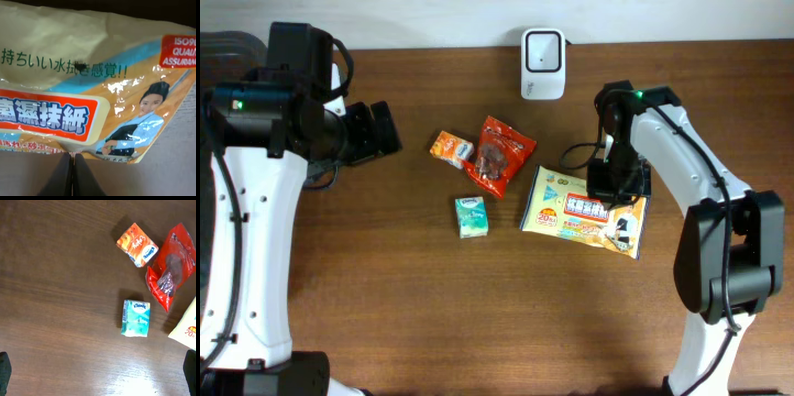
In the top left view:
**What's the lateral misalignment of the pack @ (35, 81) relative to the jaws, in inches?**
0.8 inches left

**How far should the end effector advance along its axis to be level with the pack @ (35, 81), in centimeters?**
About 1.8 centimeters

